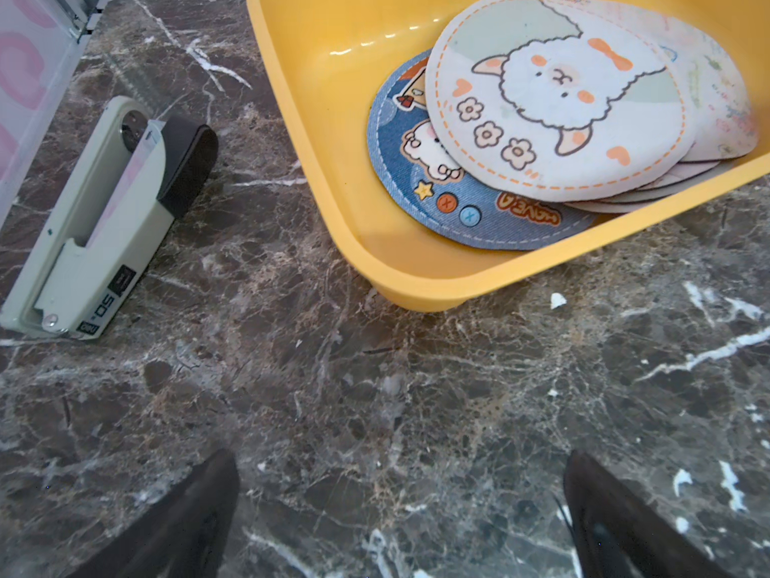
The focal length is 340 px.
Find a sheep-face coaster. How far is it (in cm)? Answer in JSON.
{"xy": [558, 104], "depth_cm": 22.5}
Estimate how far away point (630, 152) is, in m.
0.208
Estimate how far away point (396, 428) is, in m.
0.181
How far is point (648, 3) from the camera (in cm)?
29.5
